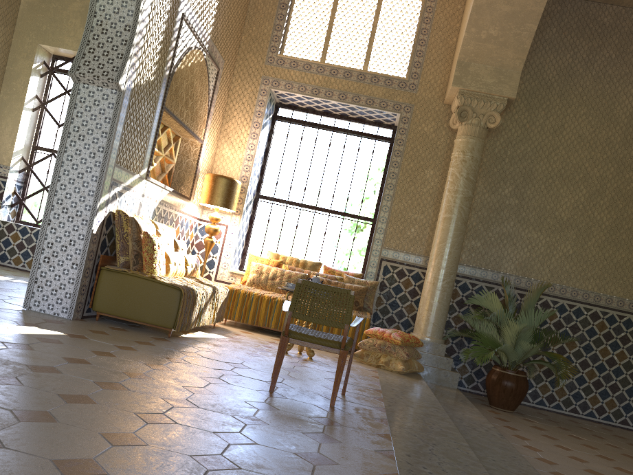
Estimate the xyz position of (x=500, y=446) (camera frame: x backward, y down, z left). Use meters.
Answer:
(-6.92, 2.40, -2.11)

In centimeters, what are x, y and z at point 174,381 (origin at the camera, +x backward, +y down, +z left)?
(-570, 136, 135)

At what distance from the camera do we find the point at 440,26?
42.6 ft

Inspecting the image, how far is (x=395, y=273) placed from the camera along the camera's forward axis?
12.6 m

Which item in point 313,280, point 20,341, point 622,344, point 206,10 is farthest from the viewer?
point 622,344

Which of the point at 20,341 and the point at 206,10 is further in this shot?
the point at 206,10

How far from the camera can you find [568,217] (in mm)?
12471

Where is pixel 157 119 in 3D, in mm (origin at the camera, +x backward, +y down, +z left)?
(-9514, -1831, 2476)

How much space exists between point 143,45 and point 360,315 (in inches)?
235

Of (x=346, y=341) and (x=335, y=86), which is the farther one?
(x=335, y=86)

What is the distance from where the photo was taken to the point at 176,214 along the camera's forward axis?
11336mm

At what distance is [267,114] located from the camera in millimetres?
13336

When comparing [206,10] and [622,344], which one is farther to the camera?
[622,344]

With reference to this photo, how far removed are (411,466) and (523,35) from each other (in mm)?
9111

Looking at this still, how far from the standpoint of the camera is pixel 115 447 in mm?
3566

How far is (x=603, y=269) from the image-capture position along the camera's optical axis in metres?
12.3

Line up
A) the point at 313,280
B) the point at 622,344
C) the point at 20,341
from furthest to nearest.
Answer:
the point at 622,344 → the point at 313,280 → the point at 20,341

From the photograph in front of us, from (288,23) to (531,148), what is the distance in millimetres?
5819

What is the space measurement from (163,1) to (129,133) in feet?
6.47

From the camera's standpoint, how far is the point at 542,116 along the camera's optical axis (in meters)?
12.7

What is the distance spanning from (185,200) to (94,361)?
623 centimetres

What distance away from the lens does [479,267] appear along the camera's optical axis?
12509 mm

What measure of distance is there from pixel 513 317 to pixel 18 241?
10.5 meters
